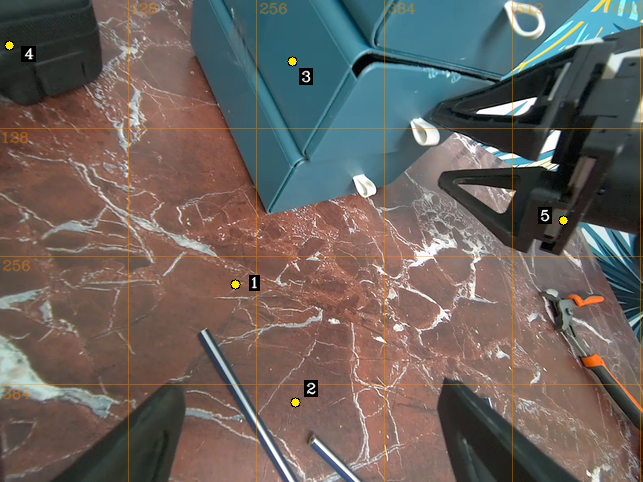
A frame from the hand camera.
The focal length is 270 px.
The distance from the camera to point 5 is 6.9 inches.
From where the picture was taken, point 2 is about 7.7 inches away.
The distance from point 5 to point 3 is 7.7 inches.
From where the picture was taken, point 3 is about 6.8 inches away.
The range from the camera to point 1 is 8.2 inches.
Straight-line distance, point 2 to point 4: 10.8 inches.
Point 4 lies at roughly 5.9 inches from the camera.
